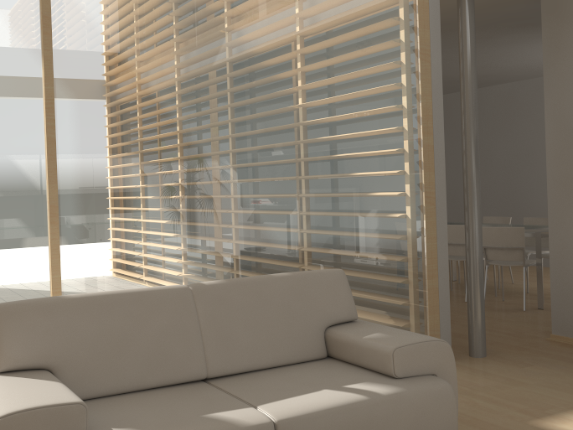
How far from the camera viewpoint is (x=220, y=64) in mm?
4388

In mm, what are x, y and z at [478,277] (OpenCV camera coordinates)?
(1381, 444, 5394)

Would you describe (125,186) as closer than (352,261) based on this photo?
Yes

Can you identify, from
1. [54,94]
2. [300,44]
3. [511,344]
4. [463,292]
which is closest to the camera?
[54,94]

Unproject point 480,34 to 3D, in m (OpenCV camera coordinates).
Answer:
(1.90, -1.77, 7.29)

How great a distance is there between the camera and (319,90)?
475 cm

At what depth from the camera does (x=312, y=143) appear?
473 centimetres

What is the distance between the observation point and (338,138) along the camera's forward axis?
483cm

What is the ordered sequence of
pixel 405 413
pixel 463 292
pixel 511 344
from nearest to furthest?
pixel 405 413
pixel 511 344
pixel 463 292

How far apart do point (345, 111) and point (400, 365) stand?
207 cm

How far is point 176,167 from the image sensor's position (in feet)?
14.0

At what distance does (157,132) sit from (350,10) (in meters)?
1.59

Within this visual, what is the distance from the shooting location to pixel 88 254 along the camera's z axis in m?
4.01

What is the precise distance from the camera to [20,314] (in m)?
3.04

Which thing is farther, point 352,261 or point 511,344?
point 511,344

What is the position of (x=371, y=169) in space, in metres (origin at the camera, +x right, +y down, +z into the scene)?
(0.57, -0.30, 4.97)

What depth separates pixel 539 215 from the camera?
10740 millimetres

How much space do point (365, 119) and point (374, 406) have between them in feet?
7.78

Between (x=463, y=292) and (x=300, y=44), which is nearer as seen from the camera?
(x=300, y=44)

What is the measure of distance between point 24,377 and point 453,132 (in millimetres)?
10169

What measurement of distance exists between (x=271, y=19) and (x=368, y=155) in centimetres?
110

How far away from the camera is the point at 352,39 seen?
16.0ft

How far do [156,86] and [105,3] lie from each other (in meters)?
0.52
